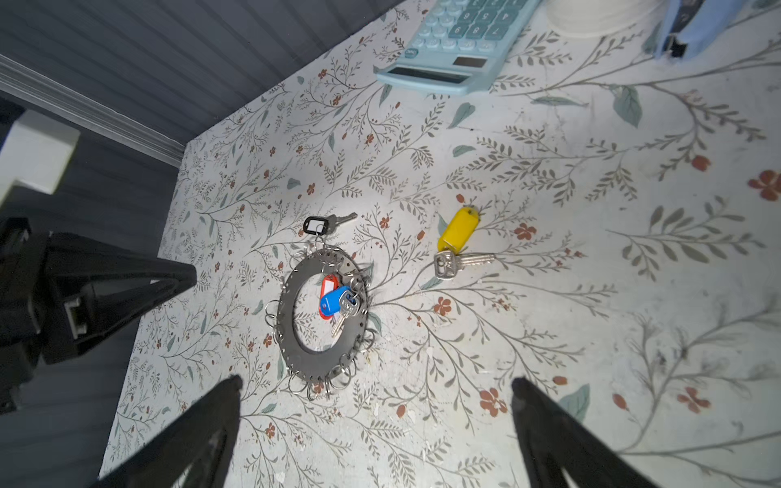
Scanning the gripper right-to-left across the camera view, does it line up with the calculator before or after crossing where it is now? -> before
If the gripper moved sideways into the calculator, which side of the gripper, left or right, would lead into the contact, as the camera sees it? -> right
